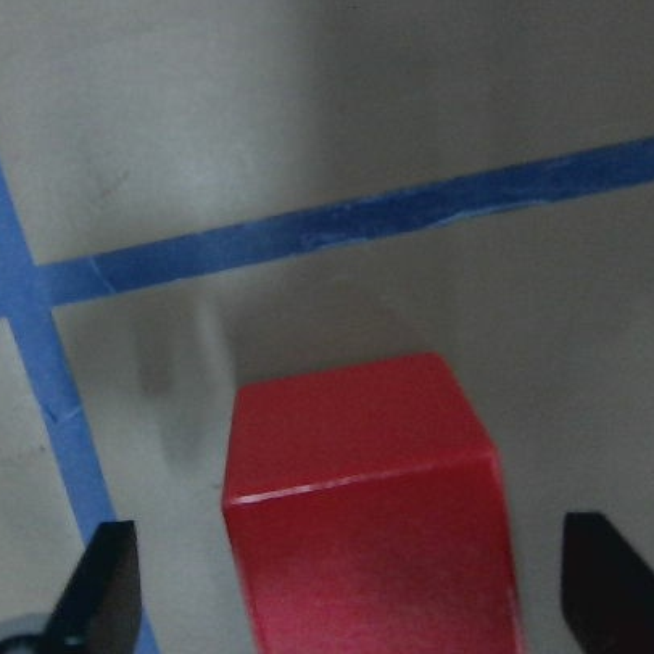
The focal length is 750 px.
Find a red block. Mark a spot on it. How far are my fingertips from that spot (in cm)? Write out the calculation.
Where the fingertips would meet: pixel (345, 537), depth ≈ 16.0 cm
Red block: pixel (364, 508), depth ≈ 13.0 cm
Ahead = object depth - fingertip depth = 13.0 - 16.0 = -3.0 cm
Right of the fingertips ≈ 0.1 cm
Down from the fingertips ≈ -1.6 cm
Straight-line distance = √(ahead² + right² + down²) = √((-3.0)² + 0.1² + (-1.6)²) = 3.4 cm
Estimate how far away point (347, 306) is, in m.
0.172
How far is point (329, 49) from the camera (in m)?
0.156
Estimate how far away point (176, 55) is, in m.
0.155
